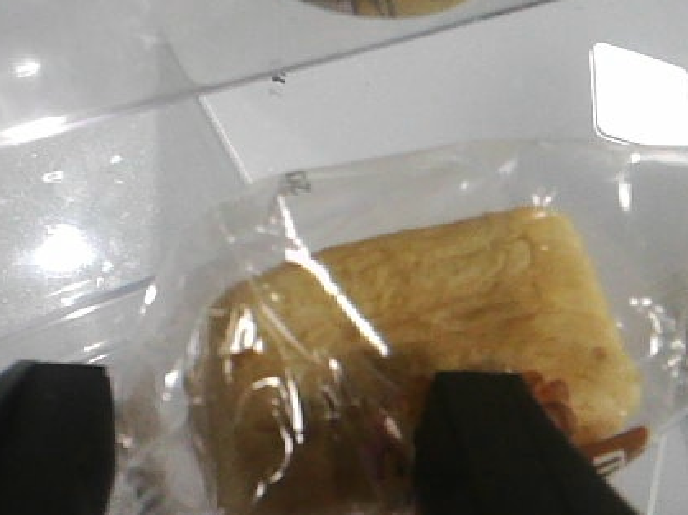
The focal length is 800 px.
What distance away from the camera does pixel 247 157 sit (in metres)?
0.355

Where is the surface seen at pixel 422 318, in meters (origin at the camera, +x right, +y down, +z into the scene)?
(0.012, 0.010, 0.131)

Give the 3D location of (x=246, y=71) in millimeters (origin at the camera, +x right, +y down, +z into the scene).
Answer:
(-46, -88, 376)

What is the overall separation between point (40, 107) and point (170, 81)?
0.059 meters

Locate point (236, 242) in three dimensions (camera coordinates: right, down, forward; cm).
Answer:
(-1.8, -0.2, 13.1)

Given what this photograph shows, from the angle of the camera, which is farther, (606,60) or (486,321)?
(606,60)

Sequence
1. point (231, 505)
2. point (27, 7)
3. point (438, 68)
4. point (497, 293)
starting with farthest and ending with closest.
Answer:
point (438, 68) > point (27, 7) > point (497, 293) > point (231, 505)

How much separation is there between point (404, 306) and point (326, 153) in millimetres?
247

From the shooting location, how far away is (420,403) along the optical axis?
12.2cm

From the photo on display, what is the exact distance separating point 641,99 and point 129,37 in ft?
0.921

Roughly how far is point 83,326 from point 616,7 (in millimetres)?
369

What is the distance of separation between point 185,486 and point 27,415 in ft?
0.097

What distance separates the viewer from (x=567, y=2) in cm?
48.1

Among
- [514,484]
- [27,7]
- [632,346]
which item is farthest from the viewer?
[27,7]

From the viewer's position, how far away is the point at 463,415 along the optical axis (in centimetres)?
10.5

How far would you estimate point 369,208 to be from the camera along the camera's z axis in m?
0.260

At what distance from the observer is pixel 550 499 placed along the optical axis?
0.089 meters

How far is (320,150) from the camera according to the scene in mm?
370

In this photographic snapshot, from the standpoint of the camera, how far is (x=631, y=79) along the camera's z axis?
0.468 metres

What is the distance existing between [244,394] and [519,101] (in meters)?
0.346

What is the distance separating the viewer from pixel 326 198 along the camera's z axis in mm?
253

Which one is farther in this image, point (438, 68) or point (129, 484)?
point (438, 68)

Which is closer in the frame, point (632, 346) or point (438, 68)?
point (632, 346)
